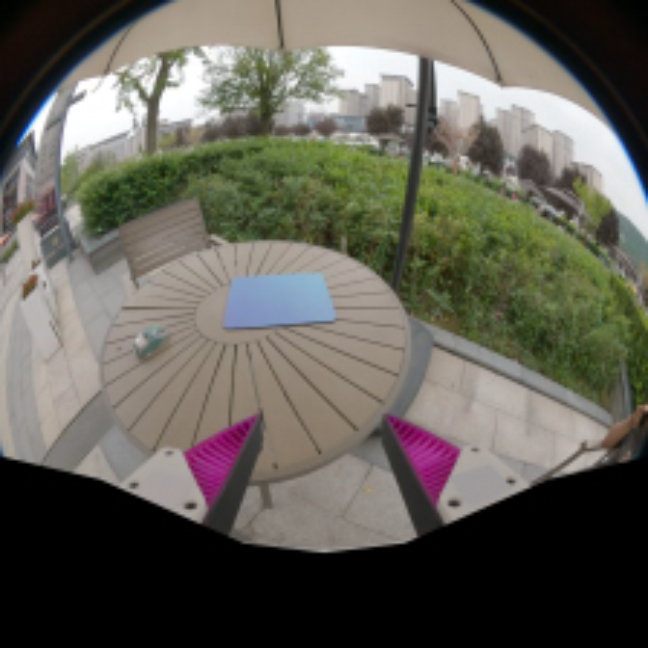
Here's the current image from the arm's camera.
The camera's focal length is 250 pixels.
1. How far does pixel (449, 409) lie from the point of view of this shot in m? Leave out the unit.
1.281
2. how far away is the chair near (166, 232) from the camera in this shot
Report lengths in m. Leave out the unit.
1.059
3. how far is the round slatted wood worktop near (276, 363) from the chair near (166, 232) in real life
Report lengths in m. Leave out the unit.
1.071
4. Give the depth of the round slatted wood worktop near (276, 363) relative to the camera. Report lengths in m. Leave out the unit.
0.485
5. please estimate depth for pixel (163, 287)
Report lengths in m. Leave out the unit.
0.651
6. Distance of pixel (125, 418) relative to pixel (449, 409) in m? Leave out the unit.
1.488
7. i need the depth for pixel (415, 331)
Report lengths in m. Leave out the unit.
1.591
8. How far from the camera would you say pixel (143, 169) is in m? Leave out the unit.
2.183
